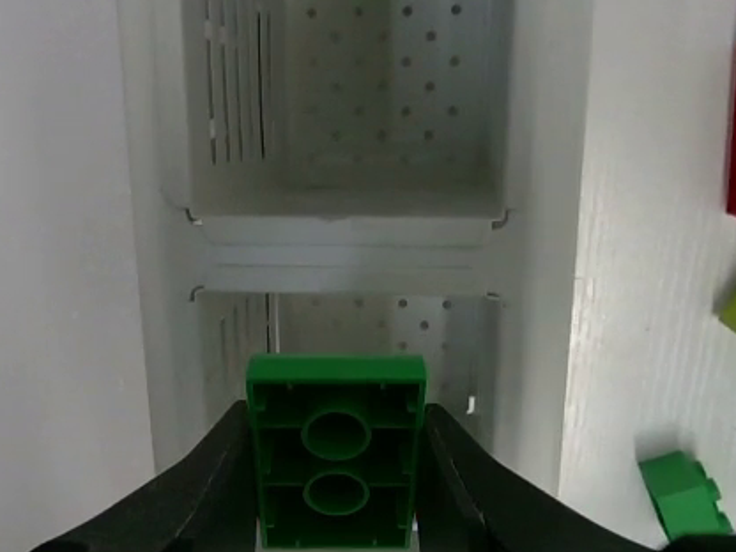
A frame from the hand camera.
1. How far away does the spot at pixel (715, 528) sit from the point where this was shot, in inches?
10.6 in
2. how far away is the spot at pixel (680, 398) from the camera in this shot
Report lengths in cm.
29.2 cm
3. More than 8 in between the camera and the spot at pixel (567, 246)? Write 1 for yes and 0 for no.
0
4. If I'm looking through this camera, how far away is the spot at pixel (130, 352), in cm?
31.4 cm
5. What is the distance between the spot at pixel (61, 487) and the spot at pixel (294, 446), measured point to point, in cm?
24.9 cm
